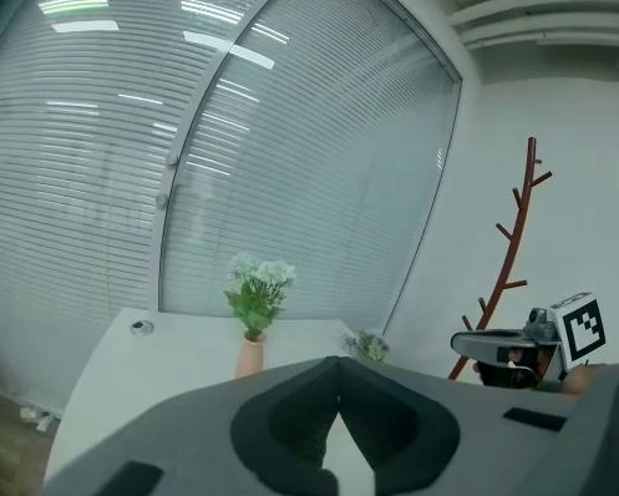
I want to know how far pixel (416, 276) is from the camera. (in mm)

917mm

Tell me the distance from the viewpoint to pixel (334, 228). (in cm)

70.4cm

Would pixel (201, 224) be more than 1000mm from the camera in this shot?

No

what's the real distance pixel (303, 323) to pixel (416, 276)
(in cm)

66.7cm

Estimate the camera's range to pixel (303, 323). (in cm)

70.3cm

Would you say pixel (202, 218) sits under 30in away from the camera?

Yes

